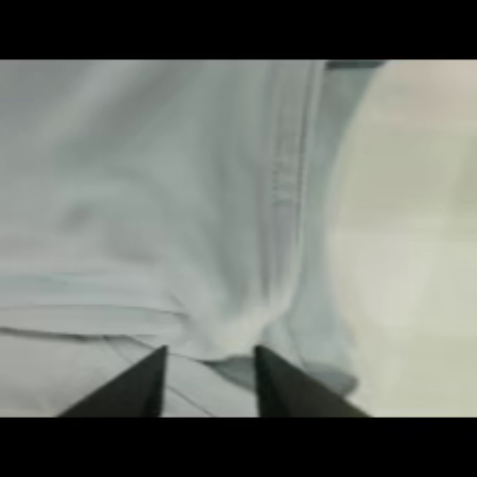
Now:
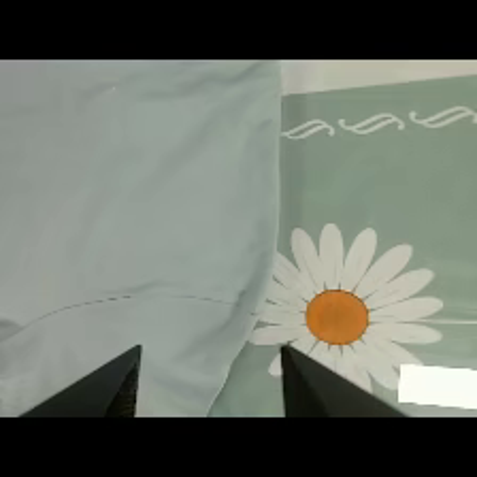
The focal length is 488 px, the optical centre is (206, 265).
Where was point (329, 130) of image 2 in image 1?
out of view
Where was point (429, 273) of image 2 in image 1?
out of view
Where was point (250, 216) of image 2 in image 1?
out of view
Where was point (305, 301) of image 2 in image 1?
out of view
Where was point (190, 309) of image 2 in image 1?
out of view
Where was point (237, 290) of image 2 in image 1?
out of view
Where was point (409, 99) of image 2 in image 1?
out of view
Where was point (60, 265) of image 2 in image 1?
out of view
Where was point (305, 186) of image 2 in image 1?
out of view
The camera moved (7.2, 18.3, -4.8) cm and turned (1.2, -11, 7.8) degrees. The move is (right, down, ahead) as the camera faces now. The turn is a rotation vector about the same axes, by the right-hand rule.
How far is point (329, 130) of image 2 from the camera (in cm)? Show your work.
Same point in image 1: out of view, so can't triangulate
Estimated depth ≈ 26.7 cm
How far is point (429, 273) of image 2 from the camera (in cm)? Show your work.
Same point in image 1: out of view, so can't triangulate
Estimated depth ≈ 28.3 cm
